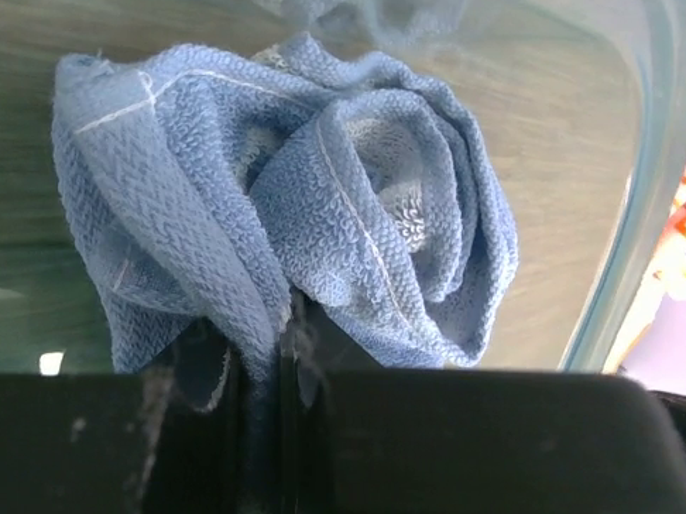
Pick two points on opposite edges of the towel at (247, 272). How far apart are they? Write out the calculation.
Actual span ~ 9.5 cm
Endpoints: (108, 318), (501, 189)
Apparent span = sqrt((501 - 108)**2 + (318 - 189)**2) = 414 px
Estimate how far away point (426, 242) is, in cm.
12.2
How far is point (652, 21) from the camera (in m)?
0.30
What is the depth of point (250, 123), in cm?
11.3
